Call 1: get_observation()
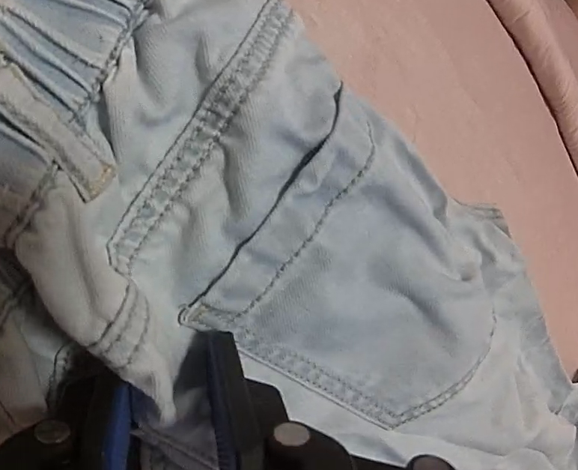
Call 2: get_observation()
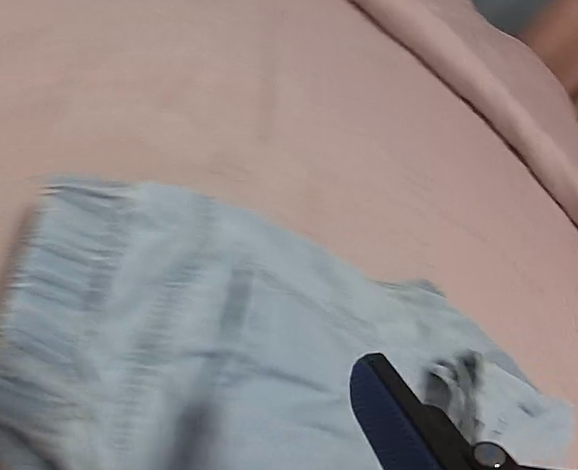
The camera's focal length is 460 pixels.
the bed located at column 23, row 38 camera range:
8.7 inches
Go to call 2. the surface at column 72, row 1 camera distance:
10.4 inches
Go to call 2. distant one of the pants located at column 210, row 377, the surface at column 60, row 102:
the surface at column 60, row 102
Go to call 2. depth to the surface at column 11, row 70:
8.0 inches
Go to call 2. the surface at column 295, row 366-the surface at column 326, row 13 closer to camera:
the surface at column 295, row 366
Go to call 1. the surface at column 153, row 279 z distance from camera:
4.5 inches
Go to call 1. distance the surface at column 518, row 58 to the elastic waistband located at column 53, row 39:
27.2 inches
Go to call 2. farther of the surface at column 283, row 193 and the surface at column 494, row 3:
the surface at column 494, row 3
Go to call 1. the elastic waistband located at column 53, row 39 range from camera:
3.6 inches
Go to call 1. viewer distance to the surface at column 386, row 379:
6.9 inches
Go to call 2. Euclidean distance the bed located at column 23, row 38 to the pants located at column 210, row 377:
8.6 inches
